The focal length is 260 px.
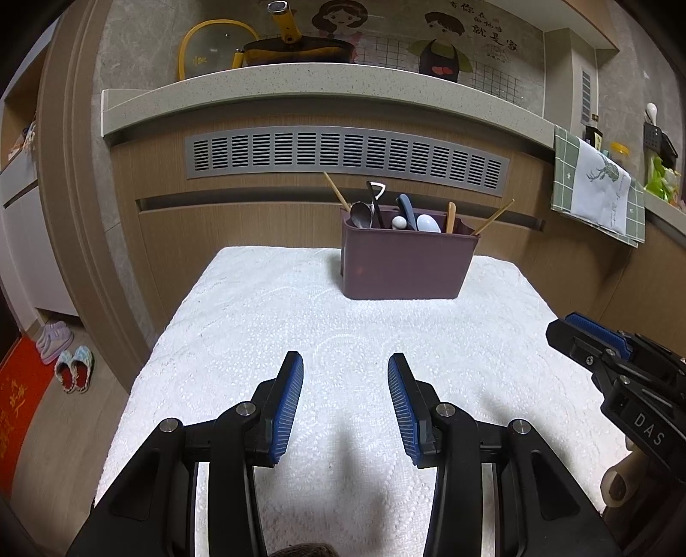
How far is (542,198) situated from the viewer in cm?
42.6

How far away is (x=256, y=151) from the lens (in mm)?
377

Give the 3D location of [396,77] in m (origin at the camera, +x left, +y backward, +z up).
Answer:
(-0.079, -0.298, 0.322)

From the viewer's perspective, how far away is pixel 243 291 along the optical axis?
357 millimetres

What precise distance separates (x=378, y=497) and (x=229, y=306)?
0.930ft

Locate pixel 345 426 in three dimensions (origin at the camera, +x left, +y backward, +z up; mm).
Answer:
(-1, -208, -120)

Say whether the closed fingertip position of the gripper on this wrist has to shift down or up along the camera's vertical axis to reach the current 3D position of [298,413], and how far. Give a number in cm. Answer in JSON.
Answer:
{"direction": "down", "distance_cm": 7.6}

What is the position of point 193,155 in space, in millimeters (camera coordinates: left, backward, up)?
(266, -367, 237)

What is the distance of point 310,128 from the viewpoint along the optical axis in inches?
14.28

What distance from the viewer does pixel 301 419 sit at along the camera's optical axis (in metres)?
0.211

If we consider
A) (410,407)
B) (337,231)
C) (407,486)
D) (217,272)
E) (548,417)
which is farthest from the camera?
(337,231)

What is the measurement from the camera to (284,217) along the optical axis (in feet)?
1.472

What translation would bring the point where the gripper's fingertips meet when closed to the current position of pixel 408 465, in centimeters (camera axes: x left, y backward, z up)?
(-5.3, -4.8, -11.0)

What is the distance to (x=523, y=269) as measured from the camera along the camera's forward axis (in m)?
0.522

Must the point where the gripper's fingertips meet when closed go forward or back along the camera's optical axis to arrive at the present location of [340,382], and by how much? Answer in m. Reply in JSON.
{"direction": "forward", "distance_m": 0.118}

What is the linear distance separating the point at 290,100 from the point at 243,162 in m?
0.131

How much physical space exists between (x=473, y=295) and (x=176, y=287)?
1.986 feet

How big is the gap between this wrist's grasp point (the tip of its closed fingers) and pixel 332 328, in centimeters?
18.2

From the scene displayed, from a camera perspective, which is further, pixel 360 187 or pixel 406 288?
pixel 360 187

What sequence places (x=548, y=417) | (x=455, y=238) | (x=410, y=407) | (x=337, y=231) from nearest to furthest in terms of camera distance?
(x=410, y=407), (x=548, y=417), (x=455, y=238), (x=337, y=231)

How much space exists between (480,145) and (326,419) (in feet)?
1.590

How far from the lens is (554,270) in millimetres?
526

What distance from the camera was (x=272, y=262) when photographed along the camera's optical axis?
42.6cm

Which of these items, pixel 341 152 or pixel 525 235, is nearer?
pixel 341 152

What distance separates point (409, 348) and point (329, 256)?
9.06 inches

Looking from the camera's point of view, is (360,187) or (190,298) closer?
(190,298)

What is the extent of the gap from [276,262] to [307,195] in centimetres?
12.9
